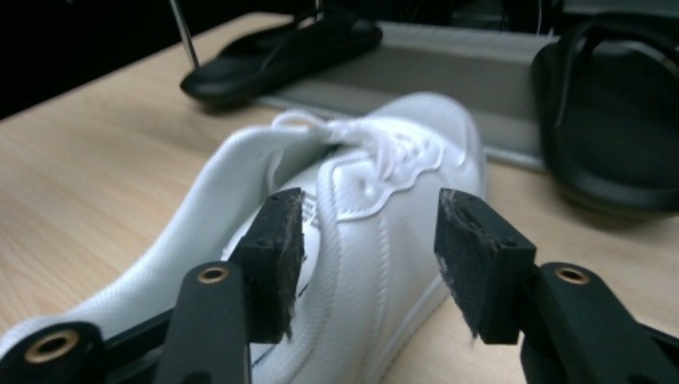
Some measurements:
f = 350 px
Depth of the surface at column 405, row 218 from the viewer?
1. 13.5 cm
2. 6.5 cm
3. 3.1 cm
1
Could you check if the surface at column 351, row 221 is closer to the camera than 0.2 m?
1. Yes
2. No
1
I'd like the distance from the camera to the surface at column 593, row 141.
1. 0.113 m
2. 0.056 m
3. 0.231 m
3
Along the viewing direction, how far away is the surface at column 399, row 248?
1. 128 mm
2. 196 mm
1
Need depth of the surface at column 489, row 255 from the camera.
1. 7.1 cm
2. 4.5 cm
1
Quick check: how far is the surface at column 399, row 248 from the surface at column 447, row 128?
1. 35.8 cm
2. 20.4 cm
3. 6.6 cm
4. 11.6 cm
4
